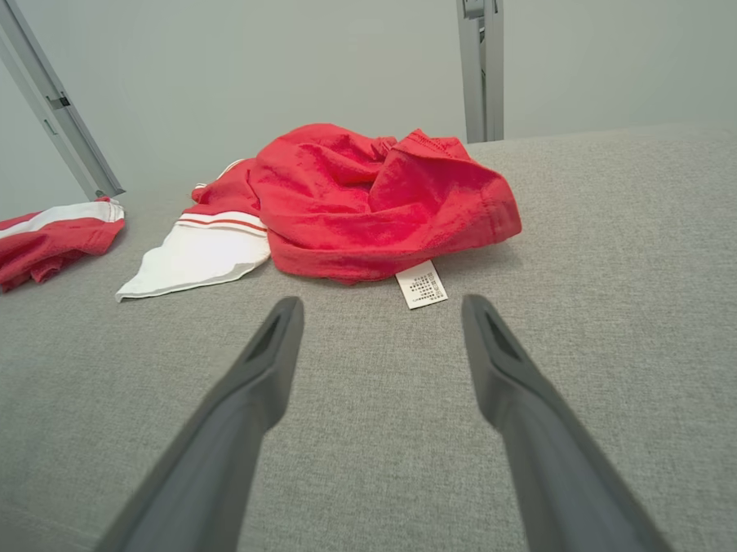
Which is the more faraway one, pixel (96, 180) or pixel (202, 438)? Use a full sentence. Of the pair pixel (96, 180) and pixel (202, 438), the one farther out is pixel (96, 180).
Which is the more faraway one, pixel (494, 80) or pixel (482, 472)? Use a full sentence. Of the pair pixel (494, 80) and pixel (482, 472), the one farther out is pixel (494, 80).
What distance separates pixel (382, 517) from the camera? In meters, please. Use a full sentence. The distance between the lens and pixel (382, 517) is 0.181m.
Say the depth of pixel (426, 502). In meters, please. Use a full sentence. Pixel (426, 502) lies at roughly 0.180m from the camera.
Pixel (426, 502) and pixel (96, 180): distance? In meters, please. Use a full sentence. Pixel (426, 502) and pixel (96, 180) sit about 1.289m from each other.
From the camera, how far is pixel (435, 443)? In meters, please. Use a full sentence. The camera is separated from pixel (435, 443) by 0.195m.
